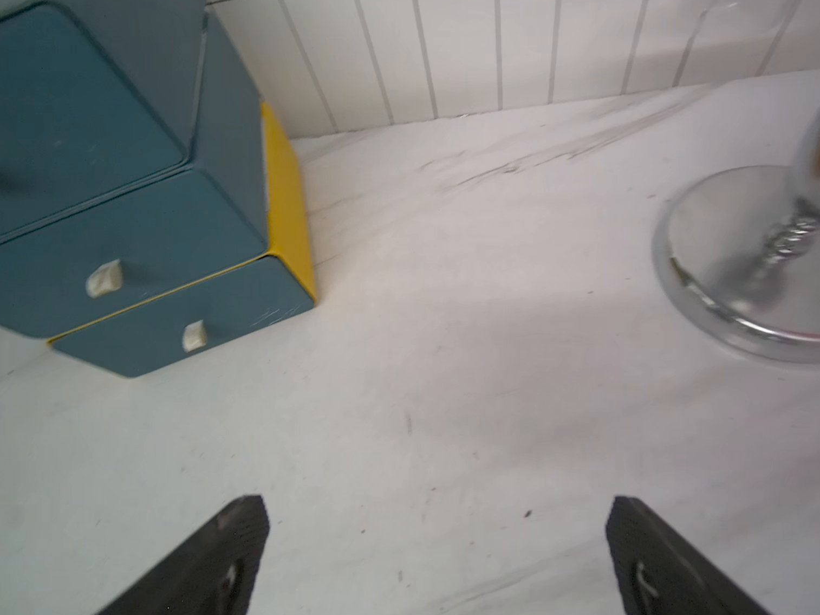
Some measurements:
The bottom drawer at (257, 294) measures 4.8 cm across.
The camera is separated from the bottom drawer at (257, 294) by 29.1 cm.
